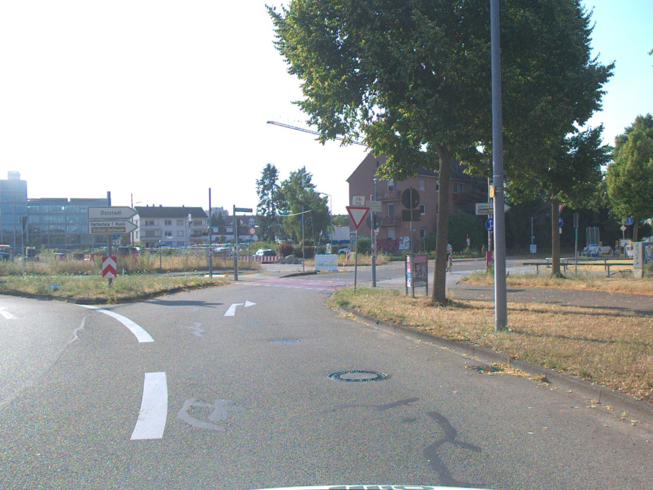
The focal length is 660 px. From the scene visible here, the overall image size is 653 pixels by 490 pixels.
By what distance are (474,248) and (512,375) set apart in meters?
61.0

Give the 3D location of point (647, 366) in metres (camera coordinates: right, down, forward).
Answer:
(3.73, 1.34, 7.55)

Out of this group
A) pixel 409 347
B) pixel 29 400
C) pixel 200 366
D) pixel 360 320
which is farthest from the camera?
pixel 360 320

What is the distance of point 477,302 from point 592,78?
19.0ft

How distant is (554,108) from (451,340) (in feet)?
19.8

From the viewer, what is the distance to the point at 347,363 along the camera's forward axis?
8.90 metres

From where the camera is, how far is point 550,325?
11.8m

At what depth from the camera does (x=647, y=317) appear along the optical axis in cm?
1208

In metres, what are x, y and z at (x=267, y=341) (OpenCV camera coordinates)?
(-1.00, 1.55, 11.17)

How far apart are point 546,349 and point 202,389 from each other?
14.7 ft

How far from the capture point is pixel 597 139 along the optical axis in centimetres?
2392

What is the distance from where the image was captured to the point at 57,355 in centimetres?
987

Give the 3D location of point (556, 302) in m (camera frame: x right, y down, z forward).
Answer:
(5.61, 1.34, 15.91)

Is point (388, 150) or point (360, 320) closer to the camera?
point (360, 320)

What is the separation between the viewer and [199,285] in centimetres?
2708

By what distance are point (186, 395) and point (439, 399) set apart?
8.65ft

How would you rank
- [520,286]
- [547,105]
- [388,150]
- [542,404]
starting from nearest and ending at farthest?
[542,404] → [547,105] → [388,150] → [520,286]

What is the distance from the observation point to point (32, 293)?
2418 centimetres

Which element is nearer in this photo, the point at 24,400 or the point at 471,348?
the point at 24,400

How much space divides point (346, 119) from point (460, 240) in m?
59.8

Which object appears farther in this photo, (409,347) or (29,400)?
(409,347)

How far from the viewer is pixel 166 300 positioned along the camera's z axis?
2101cm

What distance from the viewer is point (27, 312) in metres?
17.0
